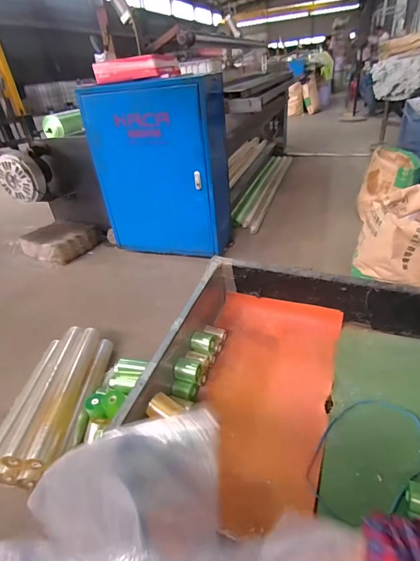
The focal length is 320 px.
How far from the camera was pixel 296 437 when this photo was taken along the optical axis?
0.898 m

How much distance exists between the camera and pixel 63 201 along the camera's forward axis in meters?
2.204

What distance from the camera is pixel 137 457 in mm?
686

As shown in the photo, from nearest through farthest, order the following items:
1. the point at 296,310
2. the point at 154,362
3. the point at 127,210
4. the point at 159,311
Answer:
1. the point at 154,362
2. the point at 296,310
3. the point at 159,311
4. the point at 127,210

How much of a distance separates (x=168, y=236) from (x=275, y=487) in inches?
53.73

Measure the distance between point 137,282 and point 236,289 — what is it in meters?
0.819

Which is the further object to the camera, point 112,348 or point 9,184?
point 9,184

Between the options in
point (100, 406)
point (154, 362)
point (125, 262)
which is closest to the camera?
point (154, 362)

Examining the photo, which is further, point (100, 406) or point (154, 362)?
point (100, 406)

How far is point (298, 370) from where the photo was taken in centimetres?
99.5

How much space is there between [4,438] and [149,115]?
1.378m

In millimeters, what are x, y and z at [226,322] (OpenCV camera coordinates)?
(65, 165, 1279)

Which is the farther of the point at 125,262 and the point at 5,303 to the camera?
the point at 125,262

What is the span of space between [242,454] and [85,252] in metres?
1.661

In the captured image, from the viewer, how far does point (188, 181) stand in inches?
63.76

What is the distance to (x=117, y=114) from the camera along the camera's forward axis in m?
1.518

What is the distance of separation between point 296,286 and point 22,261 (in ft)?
5.721

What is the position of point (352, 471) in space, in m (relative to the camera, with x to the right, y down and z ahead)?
(0.360, 0.482, 0.816)

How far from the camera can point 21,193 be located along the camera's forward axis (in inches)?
77.13

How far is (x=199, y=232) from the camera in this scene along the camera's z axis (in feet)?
5.807

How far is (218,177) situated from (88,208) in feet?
3.517

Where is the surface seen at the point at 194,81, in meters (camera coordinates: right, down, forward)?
(-0.064, -0.830, 1.349)

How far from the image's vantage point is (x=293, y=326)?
1.205 m
